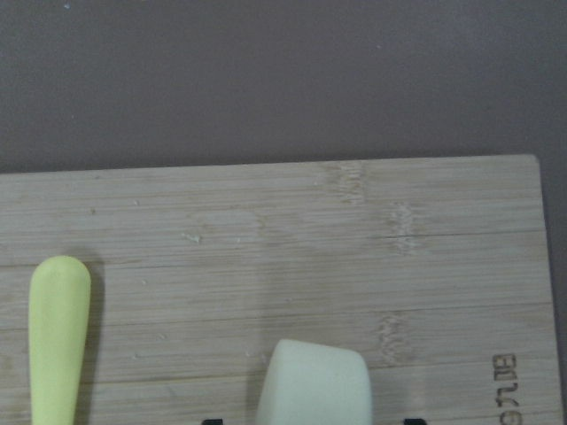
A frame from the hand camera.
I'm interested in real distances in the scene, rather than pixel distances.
What is the distance between pixel (102, 243) and pixel (190, 134), measured point to point?
Answer:
approx. 6.1 cm
how far pixel (530, 390) from pixel (527, 294)
Answer:
approx. 3.8 cm
Which is closer to where the photo was taken from, pixel (102, 243) or pixel (369, 105)?
Answer:
pixel (102, 243)
